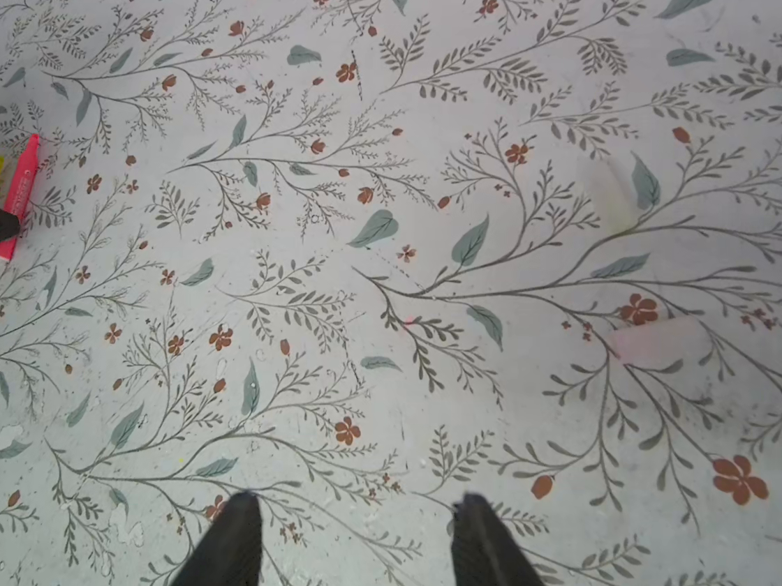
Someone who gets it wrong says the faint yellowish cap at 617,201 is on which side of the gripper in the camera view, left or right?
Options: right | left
left
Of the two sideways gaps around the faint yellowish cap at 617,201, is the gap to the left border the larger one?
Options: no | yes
yes
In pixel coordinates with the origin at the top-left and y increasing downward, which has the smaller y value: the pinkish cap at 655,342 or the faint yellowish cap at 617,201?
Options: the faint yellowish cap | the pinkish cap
the faint yellowish cap
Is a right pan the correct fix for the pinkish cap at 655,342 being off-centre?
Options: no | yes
yes
